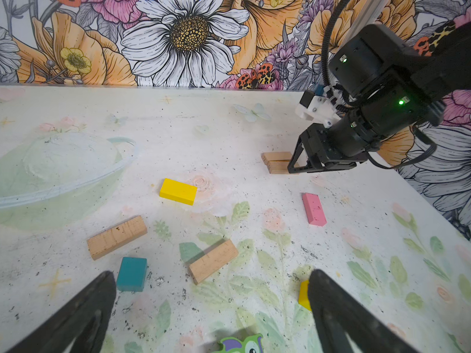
Input: Is the teal block located at 130,278 closer to the camera or farther from it than the yellow block located at 177,191?
Output: Closer.
Input: Is the pink block located at 313,207 positioned on the right of my jaws? Reply YES or NO.
Output: YES.
Input: Horizontally, relative to the teal block located at 130,278, is the pink block located at 313,207 left or right in the picture?
Output: Right.
Input: In image coordinates, must the teal block located at 130,278 move up or down to reach the yellow block located at 177,191?
Output: Up.
Input: In the camera image, which side of the hand is the yellow block located at 177,191 on: right or left?
Output: Left.
Input: Moving the teal block located at 130,278 so it sits at the pink block located at 313,207: farther from the camera, or closer to the camera?
Output: Farther.
Input: which way does the pink block located at 313,207 move in the image to get to the teal block located at 130,278, up or down?
Output: Down.
